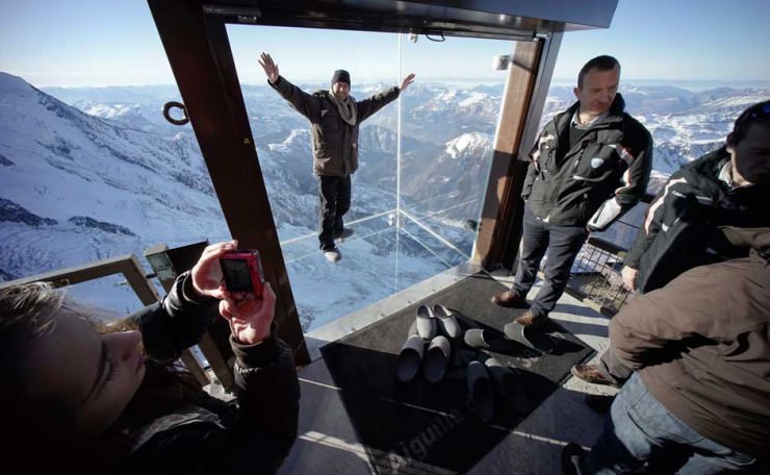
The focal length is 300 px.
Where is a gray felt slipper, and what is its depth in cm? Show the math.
Location: (480, 391)
Edges: (473, 361), (486, 421)
Apparent span = sqrt((486 - 473)^2 + (421 - 361)^2) = 61 px
Actual span: about 26.1 cm
Depth = focal length * actual span / apparent span = 300 * 26.1 / 61 = 128.4 cm
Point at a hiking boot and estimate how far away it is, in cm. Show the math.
Location: (591, 374)
Edges: (572, 367), (617, 384)
Apparent span = sqrt((617 - 572)^2 + (384 - 367)^2) = 48 px
Actual span: about 21.9 cm
Depth = focal length * actual span / apparent span = 300 * 21.9 / 48 = 136.9 cm
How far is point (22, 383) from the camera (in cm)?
47.7
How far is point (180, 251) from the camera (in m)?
0.955
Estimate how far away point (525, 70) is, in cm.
146.4
